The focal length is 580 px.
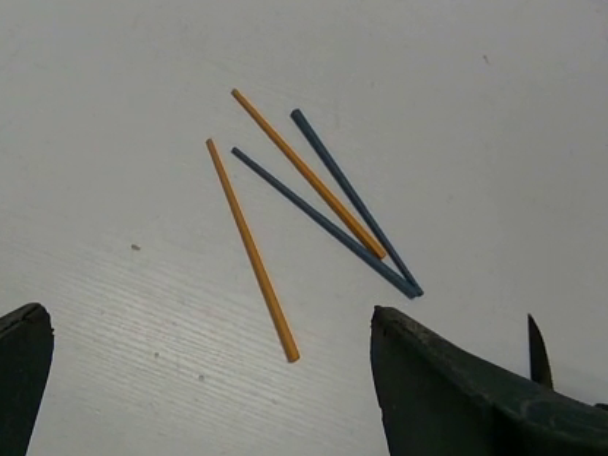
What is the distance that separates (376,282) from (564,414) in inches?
14.95

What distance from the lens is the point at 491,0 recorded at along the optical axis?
0.646 meters

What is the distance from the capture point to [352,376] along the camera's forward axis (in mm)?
422

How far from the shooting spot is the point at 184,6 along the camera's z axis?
1.678ft

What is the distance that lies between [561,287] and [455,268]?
0.101m

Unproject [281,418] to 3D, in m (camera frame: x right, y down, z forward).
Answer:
(-0.016, 0.132, 0.392)

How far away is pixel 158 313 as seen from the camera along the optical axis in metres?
0.393

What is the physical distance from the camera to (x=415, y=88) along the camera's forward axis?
1.835 ft

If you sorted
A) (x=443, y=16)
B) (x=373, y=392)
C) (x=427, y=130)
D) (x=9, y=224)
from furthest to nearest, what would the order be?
(x=443, y=16)
(x=427, y=130)
(x=373, y=392)
(x=9, y=224)

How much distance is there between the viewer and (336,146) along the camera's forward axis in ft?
1.648

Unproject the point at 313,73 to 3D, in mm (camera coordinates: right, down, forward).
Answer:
(7, -138, 527)

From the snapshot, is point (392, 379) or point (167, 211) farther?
point (167, 211)

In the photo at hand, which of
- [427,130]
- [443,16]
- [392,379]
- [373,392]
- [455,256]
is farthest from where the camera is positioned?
[443,16]

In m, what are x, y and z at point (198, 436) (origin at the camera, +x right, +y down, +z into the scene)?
(-0.070, 0.138, 0.369)

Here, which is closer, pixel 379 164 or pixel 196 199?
pixel 196 199

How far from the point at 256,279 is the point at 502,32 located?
0.394 meters

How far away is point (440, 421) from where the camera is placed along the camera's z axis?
3.96 inches

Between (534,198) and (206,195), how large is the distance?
0.302 meters

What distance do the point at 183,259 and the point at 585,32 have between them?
20.66 inches

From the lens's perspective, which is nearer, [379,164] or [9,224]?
[9,224]

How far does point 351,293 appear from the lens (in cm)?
44.9

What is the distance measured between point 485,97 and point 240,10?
0.249 m

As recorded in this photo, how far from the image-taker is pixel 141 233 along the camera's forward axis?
41.3 centimetres
